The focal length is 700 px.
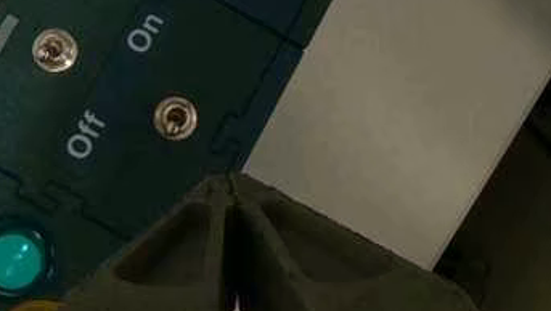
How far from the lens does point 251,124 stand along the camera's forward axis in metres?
0.280

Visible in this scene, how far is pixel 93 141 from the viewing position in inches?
10.40

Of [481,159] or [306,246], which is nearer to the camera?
[306,246]

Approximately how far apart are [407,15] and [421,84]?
39 millimetres

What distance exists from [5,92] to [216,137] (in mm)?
83

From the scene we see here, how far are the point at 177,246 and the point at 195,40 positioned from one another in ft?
0.593

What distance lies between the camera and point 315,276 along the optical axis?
0.313 feet

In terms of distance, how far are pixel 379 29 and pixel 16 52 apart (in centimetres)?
20.3

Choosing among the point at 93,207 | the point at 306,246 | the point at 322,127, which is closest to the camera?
the point at 306,246

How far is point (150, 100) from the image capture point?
0.269 metres

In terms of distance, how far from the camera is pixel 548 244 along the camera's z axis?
1.894 ft

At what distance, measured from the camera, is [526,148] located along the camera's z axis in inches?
26.38

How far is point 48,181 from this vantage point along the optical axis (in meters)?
0.260

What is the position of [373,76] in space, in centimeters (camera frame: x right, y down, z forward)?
(5.2, -4.4, 38.4)

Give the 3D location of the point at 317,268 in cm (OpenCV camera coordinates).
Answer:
(0.5, 1.5, 9.8)

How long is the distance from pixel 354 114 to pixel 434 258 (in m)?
0.089

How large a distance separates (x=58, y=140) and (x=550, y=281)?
16.44 inches

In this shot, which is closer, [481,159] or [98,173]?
[98,173]

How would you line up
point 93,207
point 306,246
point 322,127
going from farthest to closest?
point 322,127 → point 93,207 → point 306,246

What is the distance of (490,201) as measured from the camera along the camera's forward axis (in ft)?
2.184

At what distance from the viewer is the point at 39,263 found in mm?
253

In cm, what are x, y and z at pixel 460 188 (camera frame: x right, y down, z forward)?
(9.9, 1.7, 39.8)
